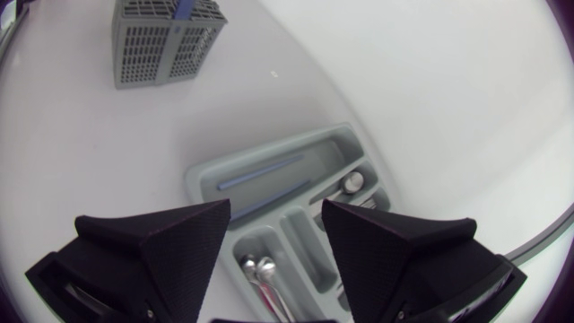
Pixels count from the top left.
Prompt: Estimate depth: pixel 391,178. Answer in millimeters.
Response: approx. 599 mm

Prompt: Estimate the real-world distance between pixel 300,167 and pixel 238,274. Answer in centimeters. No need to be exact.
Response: approx. 22 cm

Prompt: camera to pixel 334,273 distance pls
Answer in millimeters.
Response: approx. 233 mm

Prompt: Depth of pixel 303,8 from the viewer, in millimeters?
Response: approx. 619 mm

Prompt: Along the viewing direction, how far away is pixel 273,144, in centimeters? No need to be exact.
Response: approx. 28 cm

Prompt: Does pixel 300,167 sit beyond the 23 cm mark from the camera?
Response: yep

